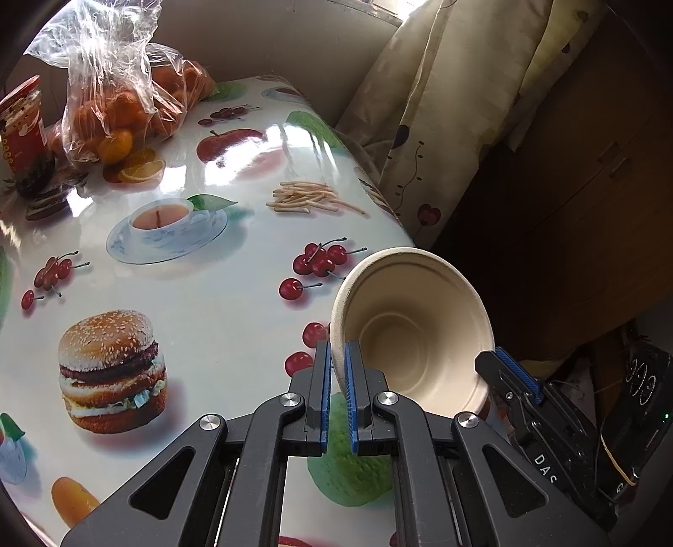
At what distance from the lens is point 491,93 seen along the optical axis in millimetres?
253

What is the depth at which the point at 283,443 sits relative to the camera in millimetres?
66

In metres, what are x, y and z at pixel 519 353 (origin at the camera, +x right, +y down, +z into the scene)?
(0.653, 0.249, 0.721)

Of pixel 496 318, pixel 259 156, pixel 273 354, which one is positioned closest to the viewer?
pixel 273 354

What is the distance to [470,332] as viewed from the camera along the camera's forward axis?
0.573ft

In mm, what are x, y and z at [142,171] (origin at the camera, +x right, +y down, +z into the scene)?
(-196, -113, 191)

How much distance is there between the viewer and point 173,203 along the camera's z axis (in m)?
0.190

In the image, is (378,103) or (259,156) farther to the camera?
(378,103)

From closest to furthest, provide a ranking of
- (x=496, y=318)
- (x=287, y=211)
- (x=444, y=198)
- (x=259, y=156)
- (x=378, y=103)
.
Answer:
1. (x=287, y=211)
2. (x=259, y=156)
3. (x=444, y=198)
4. (x=378, y=103)
5. (x=496, y=318)

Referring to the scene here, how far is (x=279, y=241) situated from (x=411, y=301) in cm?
11.6

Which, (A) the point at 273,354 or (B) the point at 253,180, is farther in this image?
(B) the point at 253,180

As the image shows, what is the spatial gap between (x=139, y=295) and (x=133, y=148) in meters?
0.173

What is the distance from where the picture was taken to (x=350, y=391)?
86mm

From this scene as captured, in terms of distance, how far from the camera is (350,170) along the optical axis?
28.0 centimetres

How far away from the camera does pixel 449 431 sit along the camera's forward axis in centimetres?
6.6

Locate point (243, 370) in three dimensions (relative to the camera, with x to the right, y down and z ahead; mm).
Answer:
(-60, 58, 157)

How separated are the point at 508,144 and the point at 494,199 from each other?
0.631 ft

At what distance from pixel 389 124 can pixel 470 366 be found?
0.523 meters

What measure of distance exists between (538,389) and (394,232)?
0.200m

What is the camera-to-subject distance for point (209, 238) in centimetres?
18.9

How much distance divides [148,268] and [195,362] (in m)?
0.081

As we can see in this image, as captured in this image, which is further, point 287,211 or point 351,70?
point 351,70

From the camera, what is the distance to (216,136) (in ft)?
0.807
